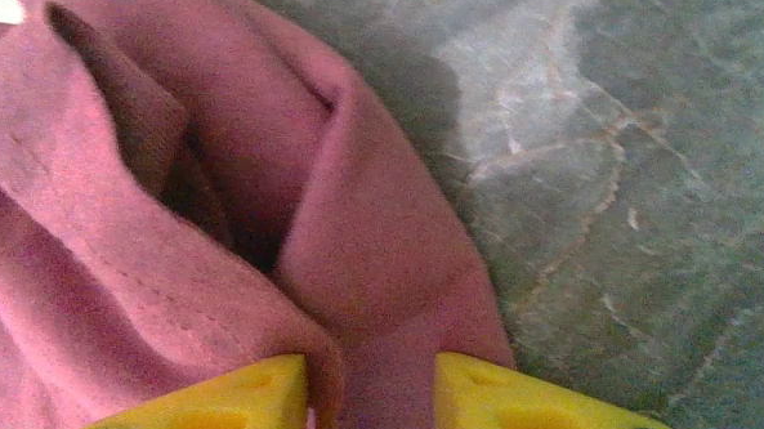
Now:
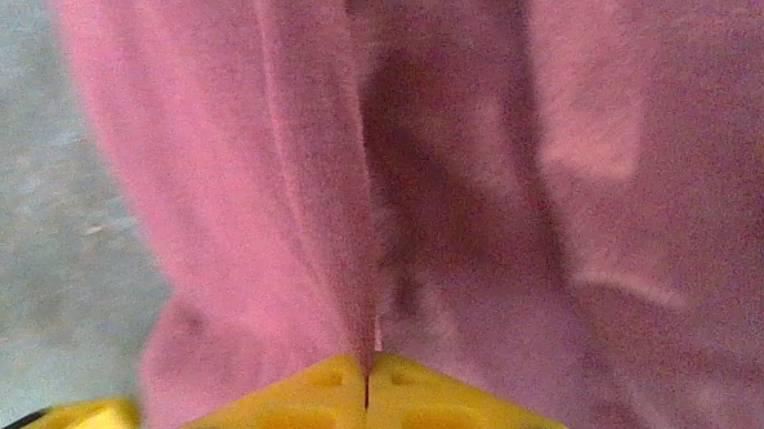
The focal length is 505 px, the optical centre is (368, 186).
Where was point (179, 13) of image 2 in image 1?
out of view
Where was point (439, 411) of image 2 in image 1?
moved
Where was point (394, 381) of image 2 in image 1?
on the gripper
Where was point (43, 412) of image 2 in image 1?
out of view
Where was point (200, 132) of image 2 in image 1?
out of view
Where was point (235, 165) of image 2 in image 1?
out of view
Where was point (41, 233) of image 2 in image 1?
out of view
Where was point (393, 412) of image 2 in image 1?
on the gripper
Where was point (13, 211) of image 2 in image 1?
out of view
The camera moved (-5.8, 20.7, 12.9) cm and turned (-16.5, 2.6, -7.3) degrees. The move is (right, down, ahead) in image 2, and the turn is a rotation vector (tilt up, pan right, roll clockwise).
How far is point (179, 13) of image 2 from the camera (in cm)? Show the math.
In image 1: out of view, so can't triangulate
Depth by eye ≈ 11.3 cm
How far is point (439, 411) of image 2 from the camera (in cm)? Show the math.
In image 1: it moved, so can't triangulate
Depth by eye ≈ 7.0 cm
